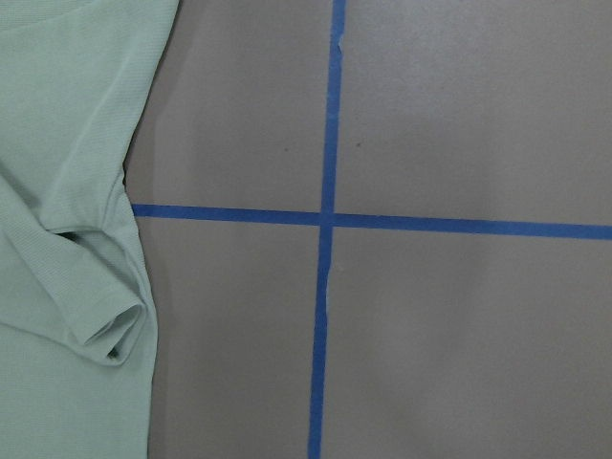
At what distance from the camera does the spot at column 525, row 98 appear?
A: 32 centimeters B: 21 centimeters

A

Tell me how far into the scene the spot at column 33, row 321 sits, measured from the camera.
A: 35 centimeters B: 10 centimeters C: 69 centimeters D: 18 centimeters

A

Camera-to-spot at column 102, row 84 range?
A: 36 centimeters B: 15 centimeters C: 23 centimeters D: 10 centimeters

A

Tell me how far into the scene the spot at column 169, row 173 sits, measured from the camera.
A: 19 centimeters B: 35 centimeters

B

How far does the camera sit from the spot at column 530, row 54?
A: 17 centimeters B: 9 centimeters C: 32 centimeters D: 61 centimeters

C

Depth estimate for the spot at column 426, row 90, please.
A: 33 centimeters B: 19 centimeters C: 93 centimeters D: 55 centimeters

A

How far does the spot at column 571, row 173 lie from the point of view of this shot?
A: 58 centimeters B: 106 centimeters C: 17 centimeters D: 31 centimeters

D

